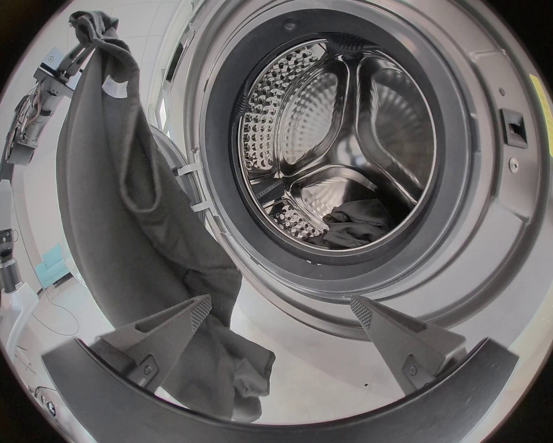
- point-to-point distance the surface at (348, 139)–the drum at (339, 132): 2.8 cm
- farther of the drum at (339, 132) and the surface at (346, 260): the drum at (339, 132)
- the surface at (299, 296) z-depth: 20.1 cm
- the surface at (306, 139) depth estimate: 40.3 cm
